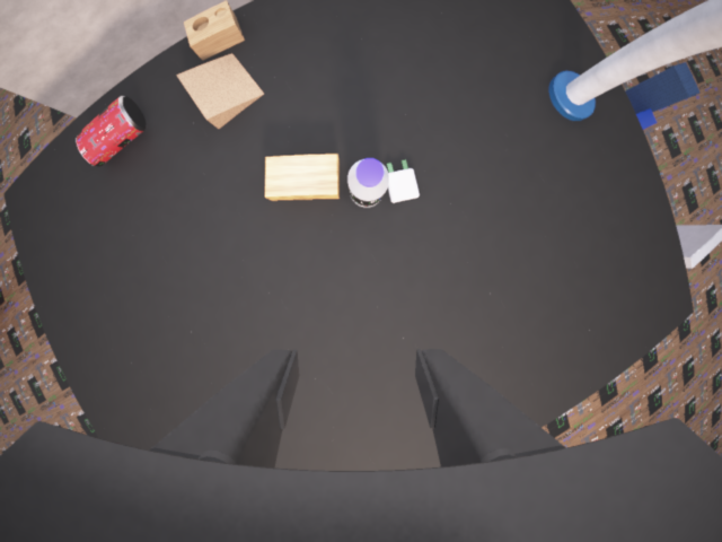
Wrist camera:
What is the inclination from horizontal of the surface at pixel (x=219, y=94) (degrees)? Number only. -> 29
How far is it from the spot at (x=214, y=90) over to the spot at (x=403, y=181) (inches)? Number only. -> 12.5
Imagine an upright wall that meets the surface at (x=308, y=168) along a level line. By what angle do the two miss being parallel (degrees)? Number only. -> 90
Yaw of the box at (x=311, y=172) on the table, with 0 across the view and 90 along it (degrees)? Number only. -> 0
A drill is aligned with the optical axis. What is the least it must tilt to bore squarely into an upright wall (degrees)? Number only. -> 85
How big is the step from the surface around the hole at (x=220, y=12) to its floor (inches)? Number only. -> 0.3
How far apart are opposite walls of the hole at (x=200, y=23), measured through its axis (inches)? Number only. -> 1.2
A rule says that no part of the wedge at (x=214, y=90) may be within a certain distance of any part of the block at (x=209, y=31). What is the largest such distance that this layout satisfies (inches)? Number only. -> 0.6
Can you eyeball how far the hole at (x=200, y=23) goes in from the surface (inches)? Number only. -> 0.8
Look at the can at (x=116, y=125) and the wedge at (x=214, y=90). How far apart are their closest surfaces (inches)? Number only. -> 3.7
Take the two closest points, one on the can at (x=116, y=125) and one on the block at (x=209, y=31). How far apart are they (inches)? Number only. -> 5.3
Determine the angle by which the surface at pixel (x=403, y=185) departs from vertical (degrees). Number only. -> 90
